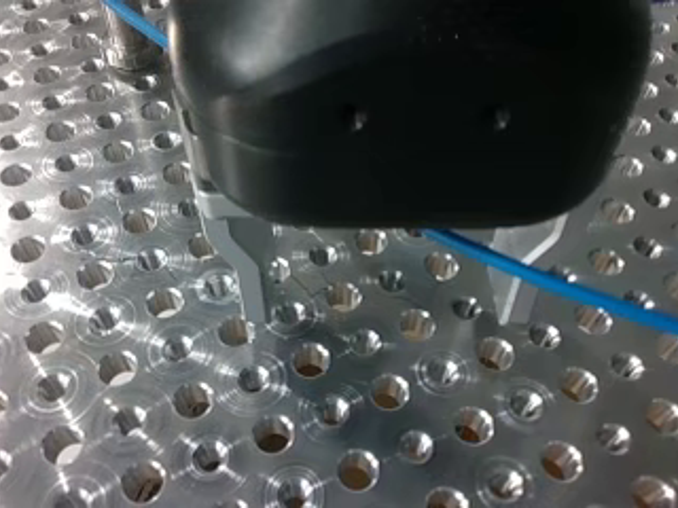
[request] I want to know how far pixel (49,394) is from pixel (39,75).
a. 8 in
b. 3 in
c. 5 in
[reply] c. 5 in
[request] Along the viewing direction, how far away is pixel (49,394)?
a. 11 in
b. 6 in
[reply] b. 6 in
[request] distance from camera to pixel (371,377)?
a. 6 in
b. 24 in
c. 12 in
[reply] a. 6 in
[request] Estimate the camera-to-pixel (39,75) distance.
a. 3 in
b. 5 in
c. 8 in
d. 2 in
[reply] c. 8 in
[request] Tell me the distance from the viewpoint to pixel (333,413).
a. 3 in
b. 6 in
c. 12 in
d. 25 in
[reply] b. 6 in
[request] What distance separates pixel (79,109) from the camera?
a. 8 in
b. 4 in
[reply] a. 8 in
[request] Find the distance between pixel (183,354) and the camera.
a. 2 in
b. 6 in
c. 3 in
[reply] b. 6 in
